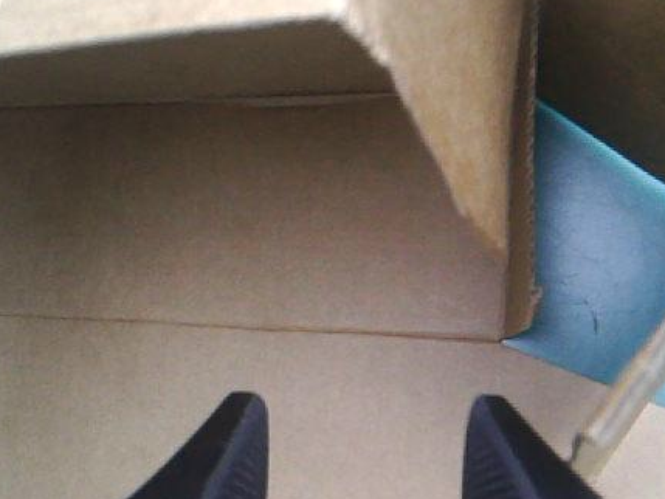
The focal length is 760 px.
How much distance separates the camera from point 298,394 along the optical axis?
31.5 cm

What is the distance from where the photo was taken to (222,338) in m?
0.330

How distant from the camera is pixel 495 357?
29.2 cm

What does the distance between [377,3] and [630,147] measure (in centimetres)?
20.2

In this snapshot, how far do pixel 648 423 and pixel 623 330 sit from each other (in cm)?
3.4

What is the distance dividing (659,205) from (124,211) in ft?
0.751

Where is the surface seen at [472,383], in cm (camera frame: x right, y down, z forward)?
(5.4, 5.2, 29.3)

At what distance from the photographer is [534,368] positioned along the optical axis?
0.287 metres

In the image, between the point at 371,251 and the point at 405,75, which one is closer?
the point at 405,75

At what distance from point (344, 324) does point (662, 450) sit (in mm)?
126

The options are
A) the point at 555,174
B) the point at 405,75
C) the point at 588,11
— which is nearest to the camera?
the point at 405,75

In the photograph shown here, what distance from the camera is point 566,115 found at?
0.294m

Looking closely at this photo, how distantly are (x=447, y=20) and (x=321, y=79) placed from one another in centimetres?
18.2

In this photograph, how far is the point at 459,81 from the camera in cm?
14.3

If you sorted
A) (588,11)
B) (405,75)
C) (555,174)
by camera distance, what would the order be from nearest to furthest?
1. (405,75)
2. (588,11)
3. (555,174)

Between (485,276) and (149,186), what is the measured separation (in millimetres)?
159

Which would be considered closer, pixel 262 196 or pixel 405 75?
pixel 405 75

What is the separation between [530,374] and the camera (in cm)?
28.7

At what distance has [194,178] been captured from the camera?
34.7cm

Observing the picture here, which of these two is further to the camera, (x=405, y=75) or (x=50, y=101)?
(x=50, y=101)

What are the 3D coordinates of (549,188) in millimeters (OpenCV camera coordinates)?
(84, -24, 294)

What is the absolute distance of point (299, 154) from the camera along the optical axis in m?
0.332

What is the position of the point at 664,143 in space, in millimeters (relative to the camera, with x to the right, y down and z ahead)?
(113, -36, 258)
